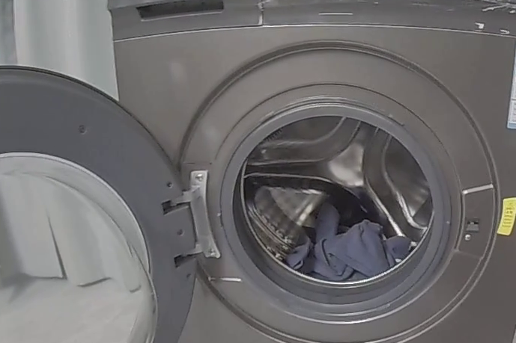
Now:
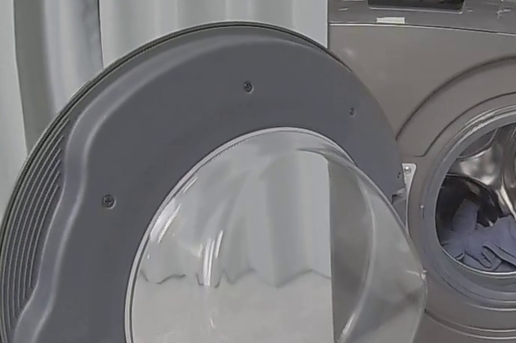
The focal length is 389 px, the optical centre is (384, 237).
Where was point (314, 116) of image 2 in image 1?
[44, 139]
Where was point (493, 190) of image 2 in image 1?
[365, 192]
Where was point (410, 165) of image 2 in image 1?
[201, 172]
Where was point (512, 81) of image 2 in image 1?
[292, 76]
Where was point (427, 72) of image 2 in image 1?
[200, 78]
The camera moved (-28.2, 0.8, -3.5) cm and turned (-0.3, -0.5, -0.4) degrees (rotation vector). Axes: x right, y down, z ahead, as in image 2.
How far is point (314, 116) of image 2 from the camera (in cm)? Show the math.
In image 1: (44, 139)
Lens distortion: too large to triangulate
Depth by eye ≈ 33.6 cm
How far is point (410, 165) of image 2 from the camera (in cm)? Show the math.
In image 1: (201, 172)
Lens distortion: too large to triangulate
Depth by eye ≈ 54.2 cm
